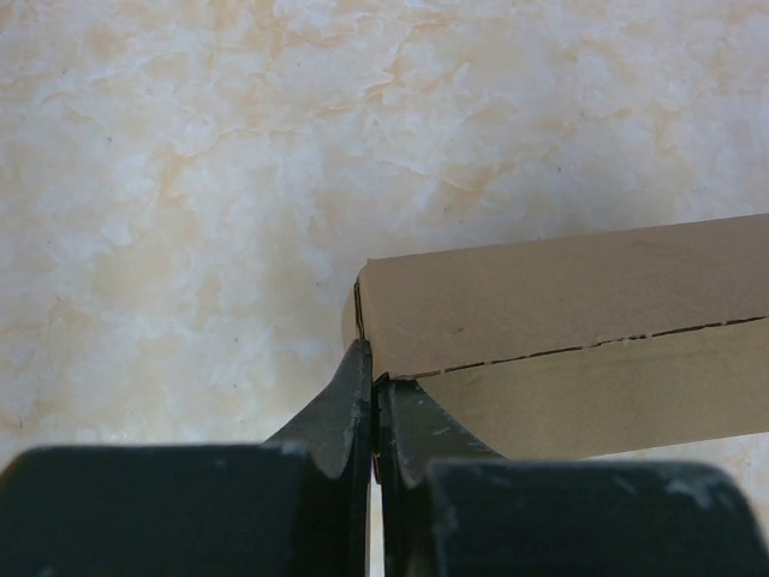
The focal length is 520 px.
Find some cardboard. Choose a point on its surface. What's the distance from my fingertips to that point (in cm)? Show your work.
Where the fingertips would meet: at (377, 356), depth ≈ 14.9 cm
Cardboard: at (650, 337), depth ≈ 14.3 cm
Forward = object depth - fingertip depth = 14.3 - 14.9 = -0.6 cm
Right of the fingertips ≈ 7.5 cm
Down from the fingertips ≈ -0.6 cm
Straight-line distance = √(forward² + right² + down²) = √((-0.6)² + 7.5² + (-0.6)²) = 7.5 cm
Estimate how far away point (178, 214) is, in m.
0.340
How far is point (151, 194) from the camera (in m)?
0.341
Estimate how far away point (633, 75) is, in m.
0.383
